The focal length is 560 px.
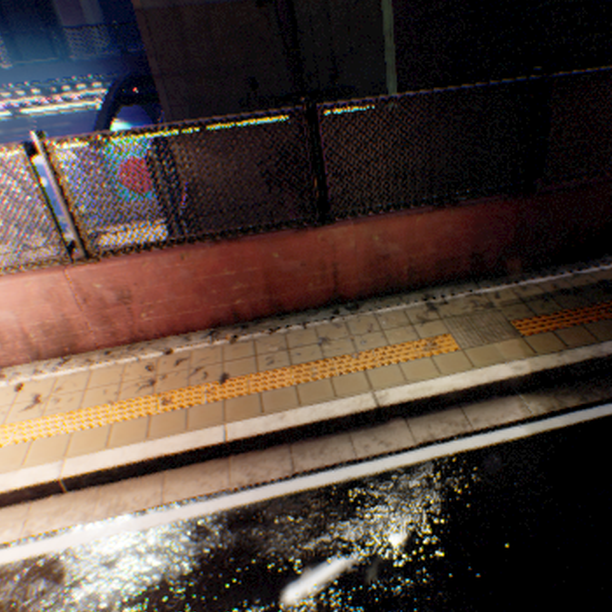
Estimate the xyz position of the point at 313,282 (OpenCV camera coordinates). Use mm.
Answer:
(134, -244, 6576)

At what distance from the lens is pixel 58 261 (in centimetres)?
612

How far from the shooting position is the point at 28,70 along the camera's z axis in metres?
26.4

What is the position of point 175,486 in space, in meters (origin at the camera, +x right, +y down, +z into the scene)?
(-1.07, 1.56, 4.87)

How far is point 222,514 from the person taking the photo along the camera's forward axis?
14.8 ft

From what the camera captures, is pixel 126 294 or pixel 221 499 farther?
pixel 126 294

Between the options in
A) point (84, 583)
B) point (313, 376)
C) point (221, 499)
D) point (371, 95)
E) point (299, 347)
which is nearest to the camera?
point (84, 583)

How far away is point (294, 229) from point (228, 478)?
282 centimetres

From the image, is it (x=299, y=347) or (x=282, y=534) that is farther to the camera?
(x=299, y=347)

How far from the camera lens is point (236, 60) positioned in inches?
623

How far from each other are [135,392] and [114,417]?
14.9 inches

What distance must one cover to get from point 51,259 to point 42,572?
3.05 m

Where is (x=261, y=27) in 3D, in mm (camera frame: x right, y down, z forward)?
(-1003, -7149, 15529)

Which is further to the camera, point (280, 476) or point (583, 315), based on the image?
point (583, 315)

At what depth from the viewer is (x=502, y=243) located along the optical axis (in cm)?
664

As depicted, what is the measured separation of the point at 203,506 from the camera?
4634 mm

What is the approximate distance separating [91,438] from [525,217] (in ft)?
17.1

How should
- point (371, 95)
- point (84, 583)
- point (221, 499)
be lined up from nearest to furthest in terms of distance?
point (84, 583) < point (221, 499) < point (371, 95)

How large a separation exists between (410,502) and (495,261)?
360cm

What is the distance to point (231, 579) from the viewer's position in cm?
397

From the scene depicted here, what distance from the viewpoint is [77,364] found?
21.3 ft

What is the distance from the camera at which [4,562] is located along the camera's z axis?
4.51m

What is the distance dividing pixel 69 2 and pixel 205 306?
44.9 meters
